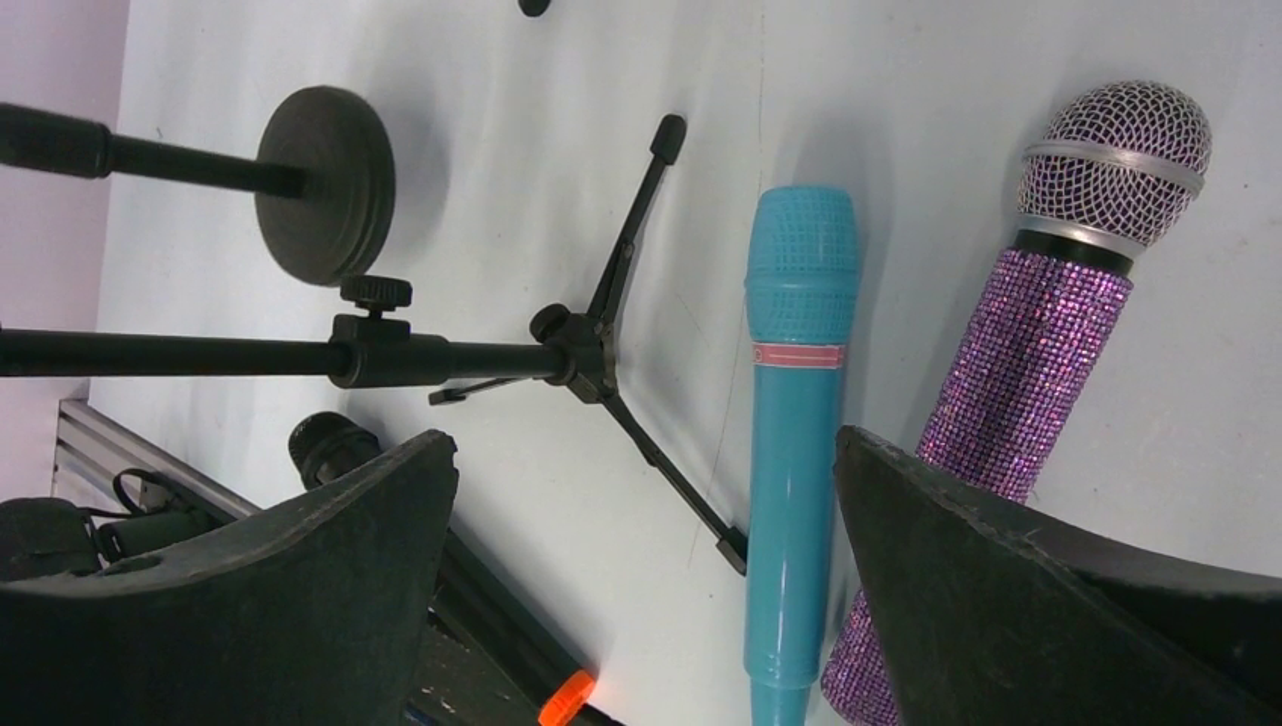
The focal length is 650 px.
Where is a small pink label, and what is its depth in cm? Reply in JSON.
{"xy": [771, 354], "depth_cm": 25.6}
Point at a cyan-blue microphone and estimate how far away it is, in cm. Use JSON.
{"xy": [803, 253], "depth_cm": 24.4}
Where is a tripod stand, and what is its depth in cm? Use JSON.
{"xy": [375, 356], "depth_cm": 20.4}
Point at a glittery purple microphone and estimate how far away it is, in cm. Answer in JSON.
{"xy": [1114, 165], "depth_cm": 19.2}
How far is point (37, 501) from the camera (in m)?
0.444
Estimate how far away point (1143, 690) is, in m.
0.060
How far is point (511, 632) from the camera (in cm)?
34.2
